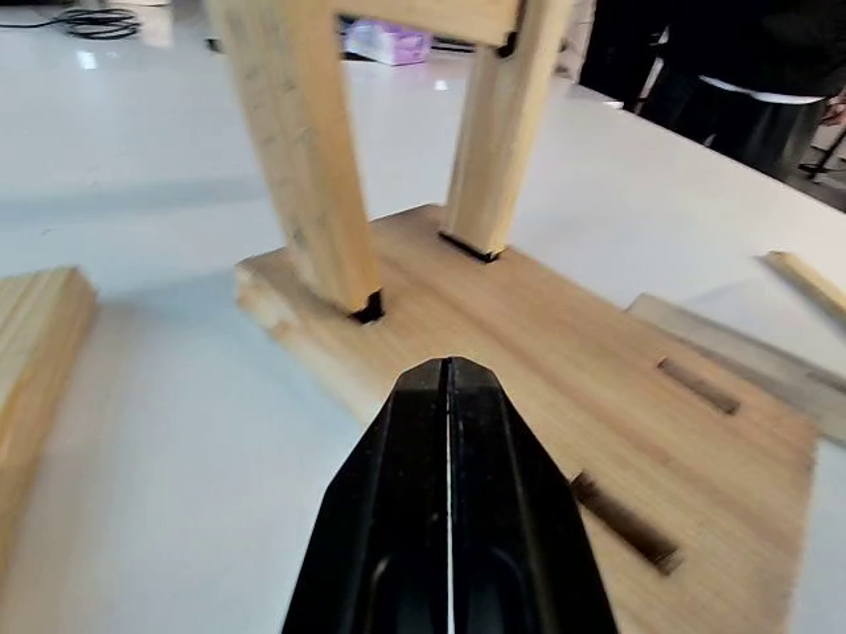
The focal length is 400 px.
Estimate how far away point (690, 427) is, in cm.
15.6
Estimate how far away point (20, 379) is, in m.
0.126
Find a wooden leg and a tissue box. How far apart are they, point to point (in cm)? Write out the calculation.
Wooden leg: at (506, 93), depth ≈ 16.7 cm
Tissue box: at (386, 42), depth ≈ 64.2 cm
Offset across the image ≈ 39.2 cm
Depth offset = 64.2 − 16.7 = 47.5 cm
Distance = √(offset across the image² + depth offset²) = √(39.2² + 47.5²) = 61.6 cm
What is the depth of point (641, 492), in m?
0.130
